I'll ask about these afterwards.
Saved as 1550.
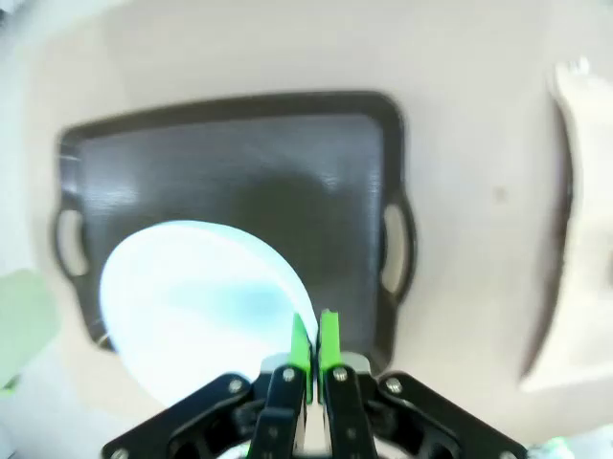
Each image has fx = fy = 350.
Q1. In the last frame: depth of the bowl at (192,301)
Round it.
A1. 16 centimetres

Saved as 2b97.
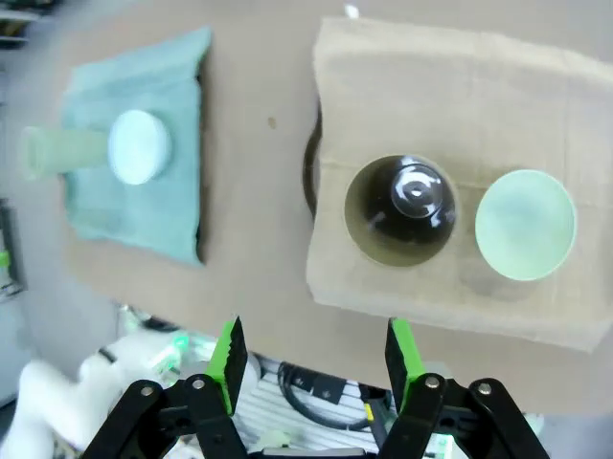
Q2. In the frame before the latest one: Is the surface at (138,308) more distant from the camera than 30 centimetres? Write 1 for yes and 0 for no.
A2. 0

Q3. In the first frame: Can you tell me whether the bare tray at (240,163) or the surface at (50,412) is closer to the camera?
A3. the bare tray at (240,163)

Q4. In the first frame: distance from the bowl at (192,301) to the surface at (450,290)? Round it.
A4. 27 centimetres

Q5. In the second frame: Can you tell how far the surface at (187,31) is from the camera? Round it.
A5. 46 centimetres

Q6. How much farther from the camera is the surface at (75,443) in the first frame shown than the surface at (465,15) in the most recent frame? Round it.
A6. 20 centimetres

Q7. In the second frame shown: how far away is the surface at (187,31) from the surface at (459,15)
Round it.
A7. 39 centimetres

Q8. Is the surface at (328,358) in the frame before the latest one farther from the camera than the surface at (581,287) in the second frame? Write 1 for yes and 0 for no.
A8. 0

